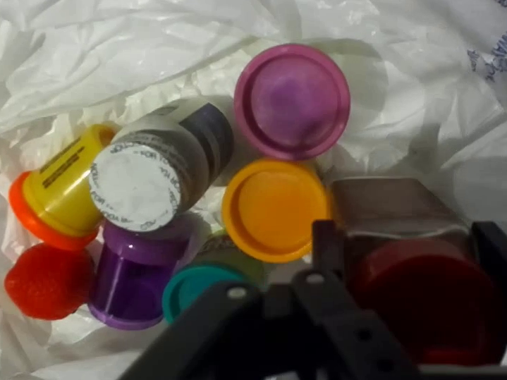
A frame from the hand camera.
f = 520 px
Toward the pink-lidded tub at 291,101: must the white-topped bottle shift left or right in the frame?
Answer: right
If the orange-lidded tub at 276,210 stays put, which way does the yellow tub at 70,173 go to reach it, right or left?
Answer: right
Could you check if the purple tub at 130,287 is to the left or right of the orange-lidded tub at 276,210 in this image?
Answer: left
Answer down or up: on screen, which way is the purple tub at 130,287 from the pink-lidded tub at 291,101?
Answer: down
